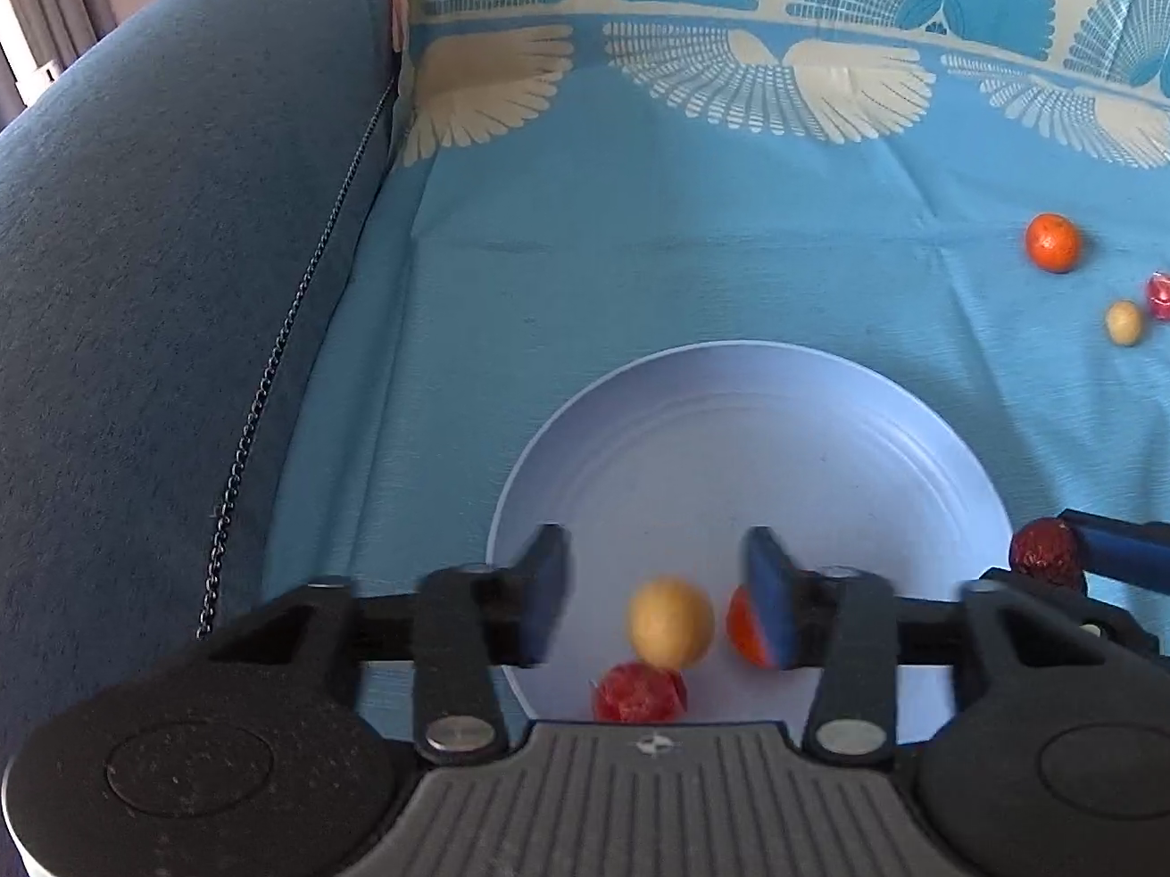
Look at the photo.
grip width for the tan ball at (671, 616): 1.1 inches
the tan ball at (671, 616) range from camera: 8.1 inches
